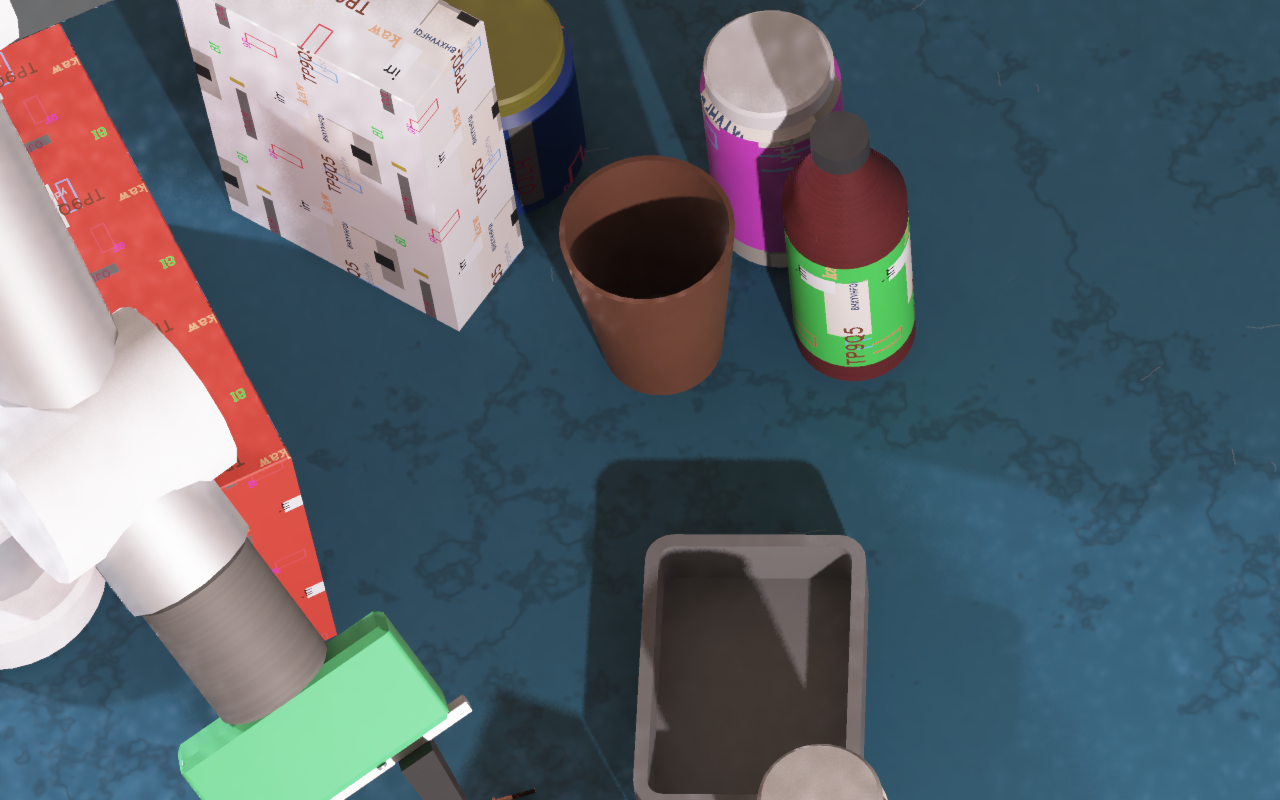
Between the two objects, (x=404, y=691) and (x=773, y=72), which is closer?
(x=404, y=691)

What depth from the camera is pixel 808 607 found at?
2.872 metres

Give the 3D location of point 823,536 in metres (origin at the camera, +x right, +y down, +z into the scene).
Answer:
(0.094, 0.070, 2.854)

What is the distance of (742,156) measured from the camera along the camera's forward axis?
2.891 m

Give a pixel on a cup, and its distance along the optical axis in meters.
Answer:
(652, 268), 2.958 meters

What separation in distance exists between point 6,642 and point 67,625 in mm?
35

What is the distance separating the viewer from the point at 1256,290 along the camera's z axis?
2.953m

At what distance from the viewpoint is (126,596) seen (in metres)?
2.412

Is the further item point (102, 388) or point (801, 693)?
point (801, 693)

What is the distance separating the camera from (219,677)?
2.421m

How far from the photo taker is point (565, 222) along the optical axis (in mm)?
2873

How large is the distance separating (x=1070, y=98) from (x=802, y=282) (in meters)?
0.233

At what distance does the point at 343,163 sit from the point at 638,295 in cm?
18.4

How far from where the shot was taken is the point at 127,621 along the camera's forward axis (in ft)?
9.522

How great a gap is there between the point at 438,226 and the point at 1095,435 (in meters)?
0.361

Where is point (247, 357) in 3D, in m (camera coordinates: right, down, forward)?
(-0.210, -0.023, 2.980)

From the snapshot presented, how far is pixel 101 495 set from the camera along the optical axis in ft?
7.774

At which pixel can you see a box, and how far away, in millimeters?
(364, 139), 2858 millimeters
